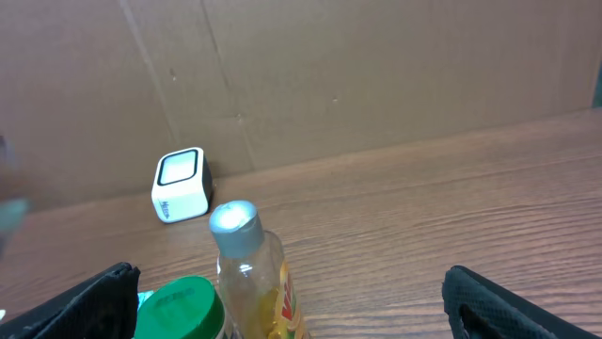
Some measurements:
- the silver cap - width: 2.9 cm
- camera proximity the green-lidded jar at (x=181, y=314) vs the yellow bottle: The yellow bottle
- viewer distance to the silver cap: 18.3 cm
